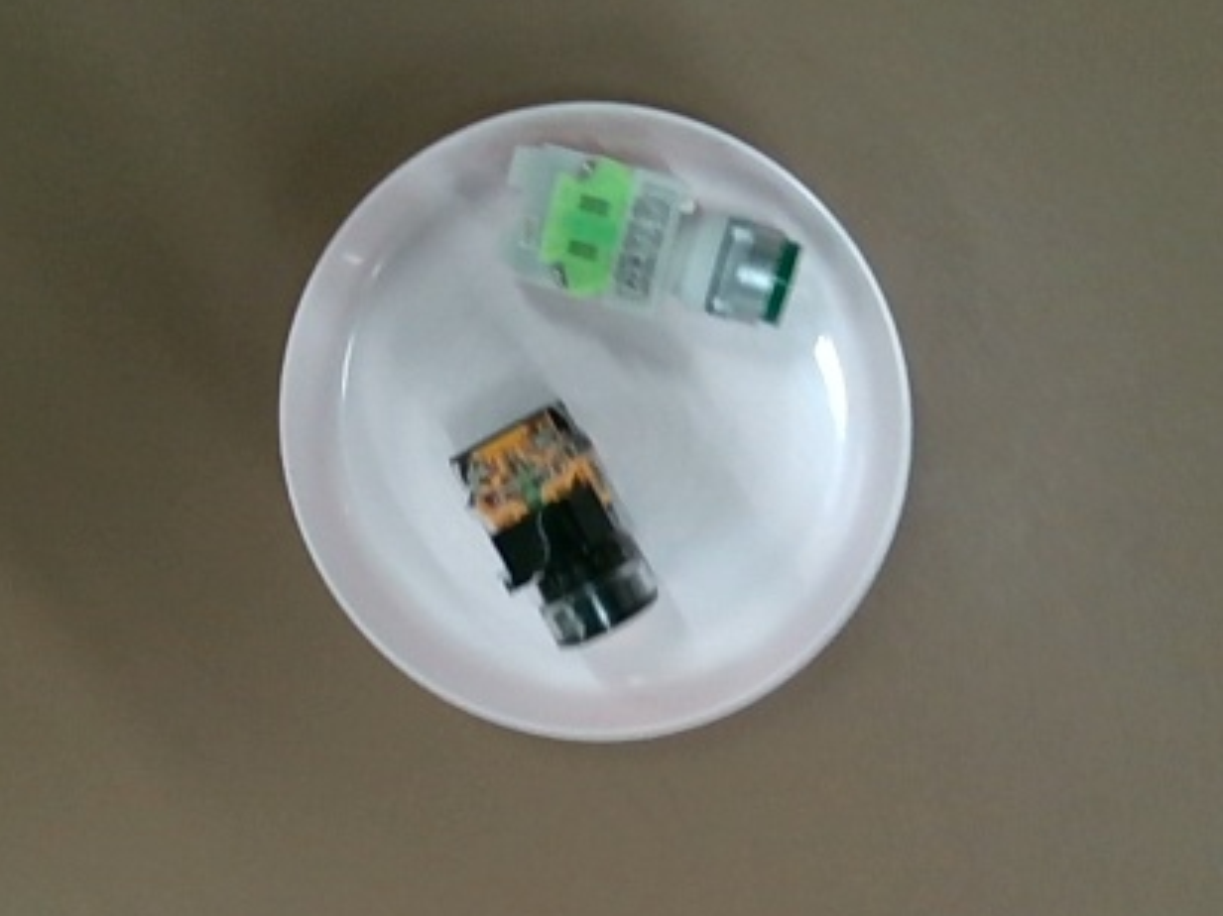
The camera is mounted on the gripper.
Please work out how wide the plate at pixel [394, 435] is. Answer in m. 0.185 m
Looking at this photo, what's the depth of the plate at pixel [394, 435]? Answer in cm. 35.6 cm
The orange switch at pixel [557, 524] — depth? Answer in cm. 32.9 cm
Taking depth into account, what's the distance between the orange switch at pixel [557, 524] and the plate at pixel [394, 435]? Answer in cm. 6.5 cm
